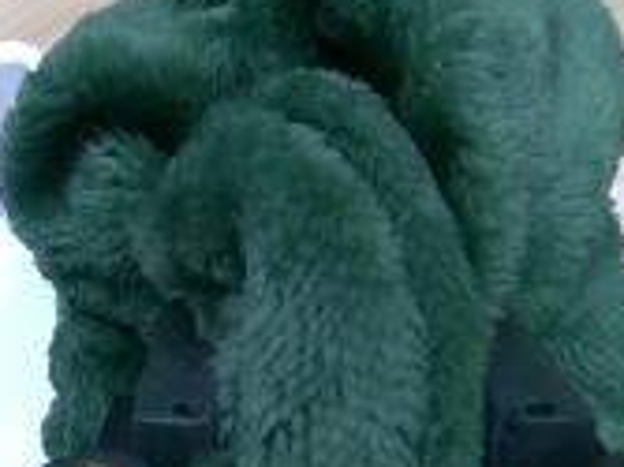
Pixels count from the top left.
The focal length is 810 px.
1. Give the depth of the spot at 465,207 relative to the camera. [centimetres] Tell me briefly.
The spot at 465,207 lies at roughly 8.6 centimetres from the camera.
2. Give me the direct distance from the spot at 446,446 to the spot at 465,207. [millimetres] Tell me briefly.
Between the spot at 446,446 and the spot at 465,207, the distance is 26 millimetres.
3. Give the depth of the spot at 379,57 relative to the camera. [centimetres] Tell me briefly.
Looking through the camera, the spot at 379,57 is about 9.0 centimetres away.
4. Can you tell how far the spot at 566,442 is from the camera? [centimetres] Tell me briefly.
Measured from the camera, the spot at 566,442 is 7.6 centimetres away.
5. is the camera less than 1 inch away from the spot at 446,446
no
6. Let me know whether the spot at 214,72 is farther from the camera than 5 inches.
no
